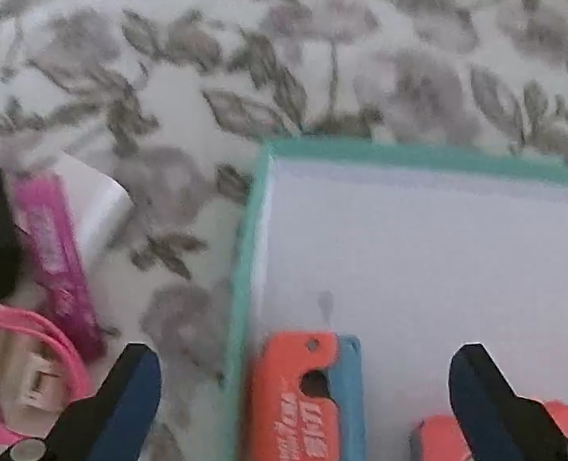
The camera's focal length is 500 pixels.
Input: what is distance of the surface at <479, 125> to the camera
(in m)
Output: It's 0.262 metres away.
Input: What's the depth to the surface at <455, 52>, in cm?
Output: Somewhere near 28.5 centimetres.
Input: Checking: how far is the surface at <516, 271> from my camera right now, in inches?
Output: Looks like 8.7 inches.
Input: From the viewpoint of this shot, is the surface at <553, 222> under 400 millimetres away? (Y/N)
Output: Y
